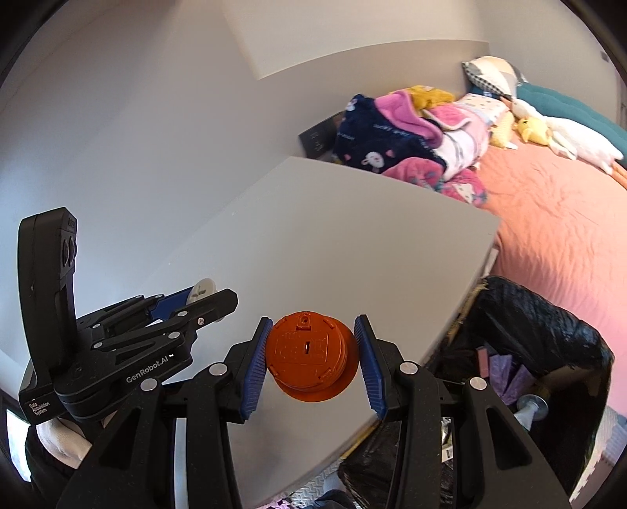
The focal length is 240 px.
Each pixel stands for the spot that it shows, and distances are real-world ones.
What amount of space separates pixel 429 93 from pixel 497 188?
397mm

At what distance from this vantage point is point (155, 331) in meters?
0.110

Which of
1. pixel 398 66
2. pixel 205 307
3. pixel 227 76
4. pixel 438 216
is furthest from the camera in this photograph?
pixel 398 66

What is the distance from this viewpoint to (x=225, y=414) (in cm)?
6.2

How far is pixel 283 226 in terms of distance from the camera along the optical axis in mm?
389

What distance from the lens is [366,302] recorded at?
0.840 feet

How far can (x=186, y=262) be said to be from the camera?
0.428 meters

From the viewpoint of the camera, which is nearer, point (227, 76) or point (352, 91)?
point (227, 76)

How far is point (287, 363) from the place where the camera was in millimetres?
94

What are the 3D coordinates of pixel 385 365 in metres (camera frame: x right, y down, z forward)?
(0.026, 0.037, 0.080)

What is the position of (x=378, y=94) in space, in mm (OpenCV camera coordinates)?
(215, -568, 639)

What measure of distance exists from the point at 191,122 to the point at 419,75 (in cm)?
92.3

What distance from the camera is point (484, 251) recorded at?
0.237m

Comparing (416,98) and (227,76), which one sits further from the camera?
(416,98)

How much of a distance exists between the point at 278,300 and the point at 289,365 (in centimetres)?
20.9

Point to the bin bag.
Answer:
[549,325]

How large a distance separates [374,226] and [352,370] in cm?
25.1

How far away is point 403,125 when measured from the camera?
453 millimetres
